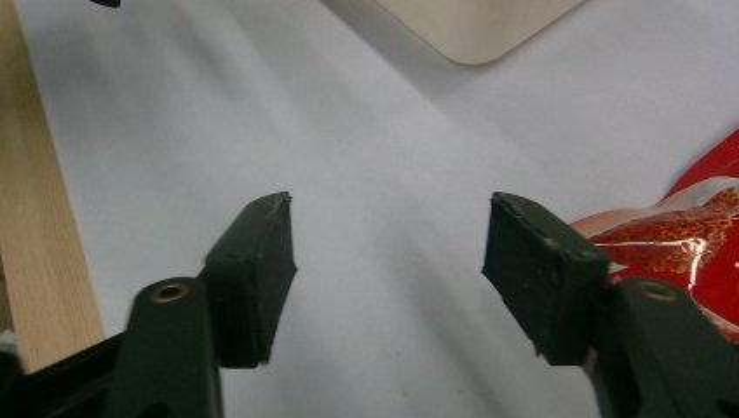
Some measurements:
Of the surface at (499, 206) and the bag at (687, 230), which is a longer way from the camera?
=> the bag at (687, 230)
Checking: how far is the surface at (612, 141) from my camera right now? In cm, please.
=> 16.5 centimeters
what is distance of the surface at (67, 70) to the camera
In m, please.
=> 0.247 meters
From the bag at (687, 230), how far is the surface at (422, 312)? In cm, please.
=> 9.3 centimeters
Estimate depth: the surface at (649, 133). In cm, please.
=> 16.4 centimeters
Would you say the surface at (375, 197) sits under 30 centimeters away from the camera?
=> yes
